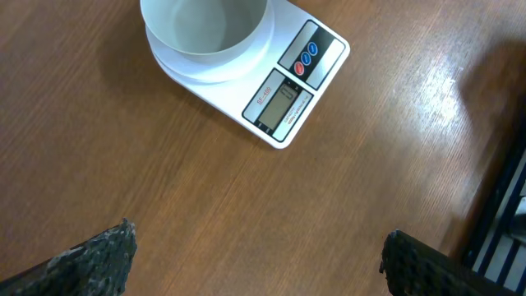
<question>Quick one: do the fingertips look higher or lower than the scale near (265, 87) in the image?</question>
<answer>lower</answer>
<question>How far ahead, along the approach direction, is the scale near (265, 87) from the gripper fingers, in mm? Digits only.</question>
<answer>227</answer>
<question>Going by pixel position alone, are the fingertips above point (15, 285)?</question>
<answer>yes</answer>
